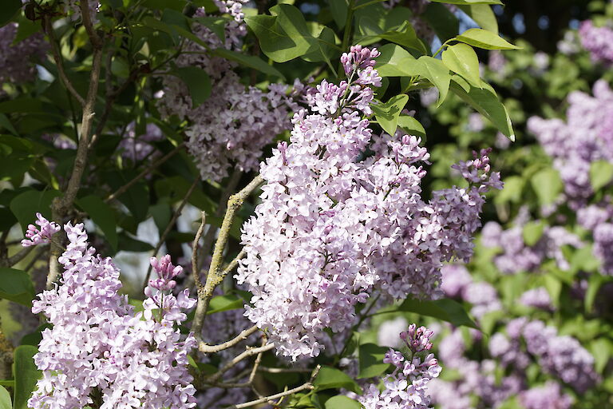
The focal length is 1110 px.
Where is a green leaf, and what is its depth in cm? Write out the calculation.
Location: (282, 33)
Edge pixels: (248, 16), (316, 49)
Span in pixels = sqrt((316 - 248)^2 + (49 - 16)^2) = 76 px
Real span: about 4.5 cm
Depth = focal length * real span / span in pixels = 1110 * 4.5 / 76 = 65.7 cm
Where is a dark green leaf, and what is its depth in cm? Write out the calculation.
Location: (440, 311)
Edge pixels: (402, 303), (478, 327)
Span in pixels = sqrt((478 - 402)^2 + (327 - 303)^2) = 80 px
Real span: about 5.5 cm
Depth = focal length * real span / span in pixels = 1110 * 5.5 / 80 = 76.3 cm
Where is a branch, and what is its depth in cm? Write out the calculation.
Location: (219, 255)
Edge pixels: (193, 331), (259, 175)
Span in pixels = sqrt((259 - 193)^2 + (331 - 175)^2) = 169 px
Real span: about 9.9 cm
Depth = focal length * real span / span in pixels = 1110 * 9.9 / 169 = 65.0 cm
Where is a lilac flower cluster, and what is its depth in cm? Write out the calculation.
Location: (349, 216)
Edge pixels: (277, 346), (377, 53)
Span in pixels = sqrt((377 - 277)^2 + (346 - 53)^2) = 310 px
Real span: about 16.6 cm
Depth = focal length * real span / span in pixels = 1110 * 16.6 / 310 = 59.4 cm
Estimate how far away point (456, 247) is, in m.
0.646
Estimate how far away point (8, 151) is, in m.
0.809
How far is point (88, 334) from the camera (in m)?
0.565
